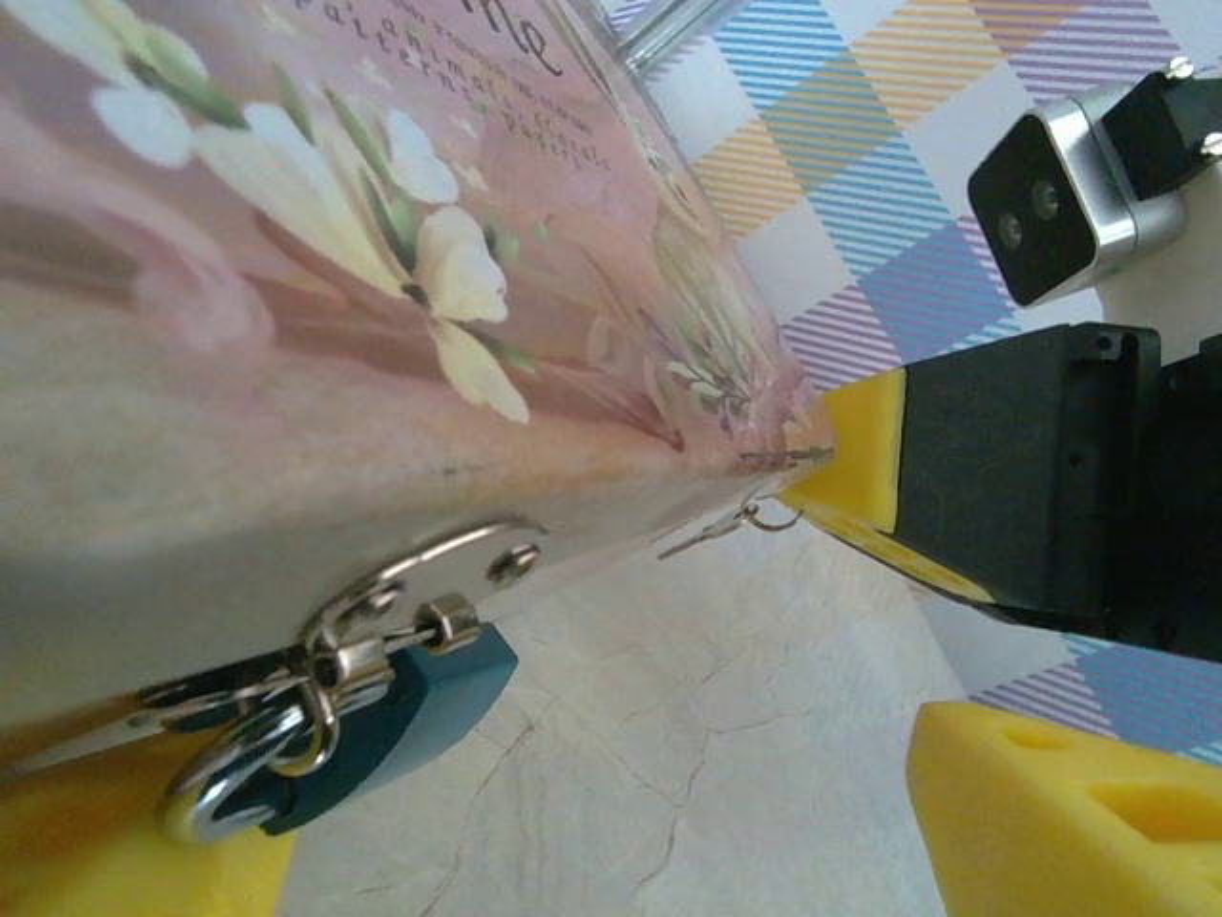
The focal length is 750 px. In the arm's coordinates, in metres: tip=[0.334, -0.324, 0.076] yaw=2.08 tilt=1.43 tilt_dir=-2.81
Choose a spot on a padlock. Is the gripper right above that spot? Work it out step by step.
Padlock: pixel (382, 726)
Going straight down, the gripper lands at: (323, 867)
Error right in the picture ≈ -0.024 m, after correcting for the viewing angle (in raw pixels, the point is right of the landing spot)
Error up in the picture ≈ -0.005 m, after correcting for the viewing angle (in raw pixels, the point is above the landing spot)
Picture right, in the arm's axes = (cos(yaw), sin(yaw)) = (cos(2.08), sin(2.08)) = (-0.487, 0.873)
Picture up, in the arm's axes = (-sin(yaw), cos(yaw)) = (-0.873, -0.487)
Move = error right × picture right + error up × picture up = -0.024 × (-0.487, 0.873) + (-0.005) × (-0.873, -0.487) = (0.016, -0.019) m
Target = tip + move = (0.334, -0.324) + (0.016, -0.019) = (0.350, -0.343) m
Distance to move = √(0.016² + (-0.019)²) = 0.025 m
Lined up (within 0.02 m)? 0.025 ≥ 0.02, so no
